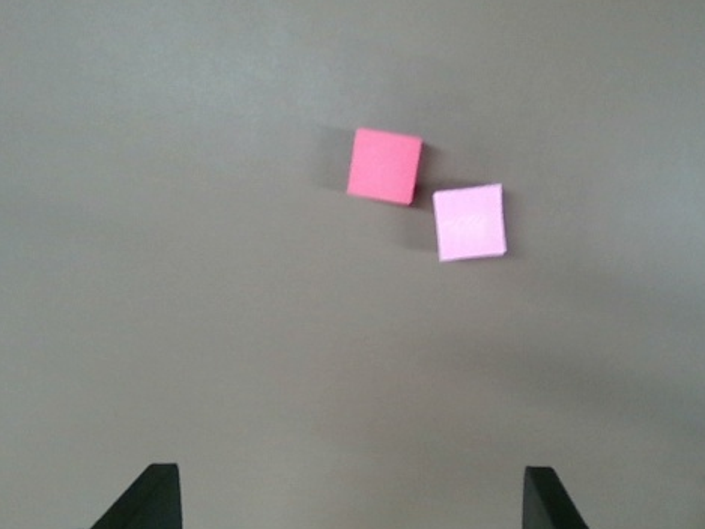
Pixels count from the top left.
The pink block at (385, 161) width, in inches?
2.4 in

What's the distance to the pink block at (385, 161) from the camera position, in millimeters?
528 mm

